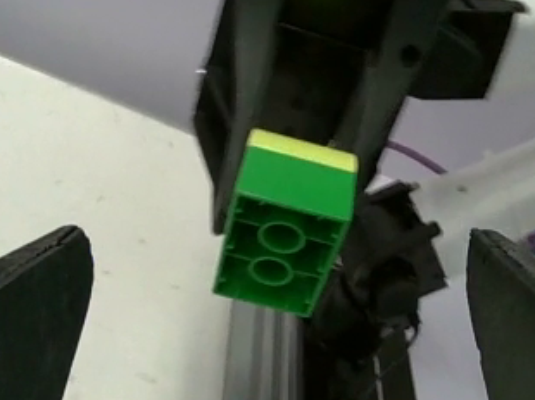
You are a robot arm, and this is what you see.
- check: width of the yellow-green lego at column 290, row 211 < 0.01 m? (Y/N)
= N
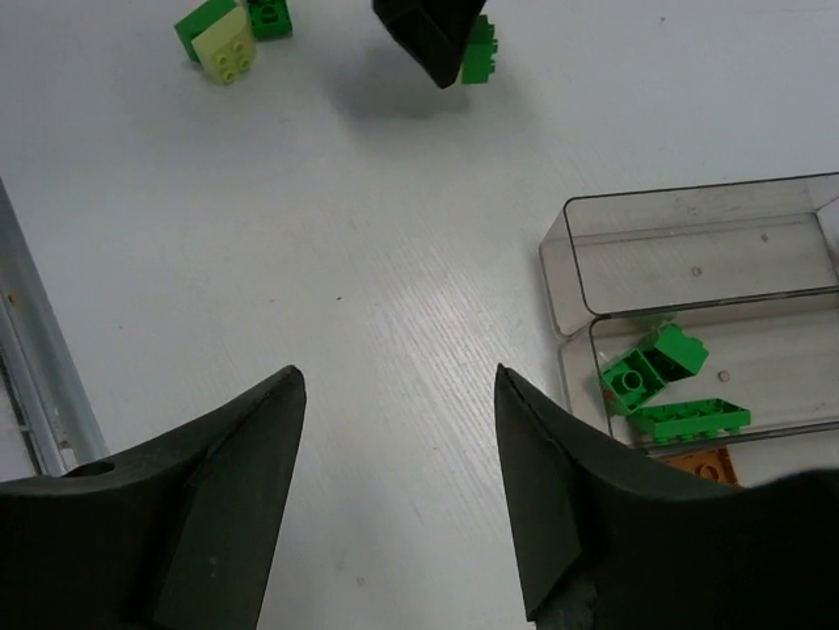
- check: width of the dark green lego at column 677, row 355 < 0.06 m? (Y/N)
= Y
